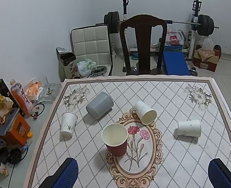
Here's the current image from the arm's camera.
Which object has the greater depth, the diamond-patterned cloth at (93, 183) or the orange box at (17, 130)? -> Depth comparison of the diamond-patterned cloth at (93, 183) and the orange box at (17, 130): the farther is the orange box.
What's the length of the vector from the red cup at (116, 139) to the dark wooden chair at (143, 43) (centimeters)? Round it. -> A string stretched from the red cup at (116, 139) to the dark wooden chair at (143, 43) would measure 108 cm.
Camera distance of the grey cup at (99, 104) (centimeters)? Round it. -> The distance between the lens and the grey cup at (99, 104) is 66 cm.
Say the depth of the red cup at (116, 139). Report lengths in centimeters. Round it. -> Measured from the camera, the red cup at (116, 139) is 49 cm away.
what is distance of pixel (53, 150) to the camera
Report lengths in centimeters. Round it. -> The estimated depth of pixel (53, 150) from the camera is 60 cm.
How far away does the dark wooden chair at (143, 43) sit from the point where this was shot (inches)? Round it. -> The estimated depth of the dark wooden chair at (143, 43) from the camera is 53 in.
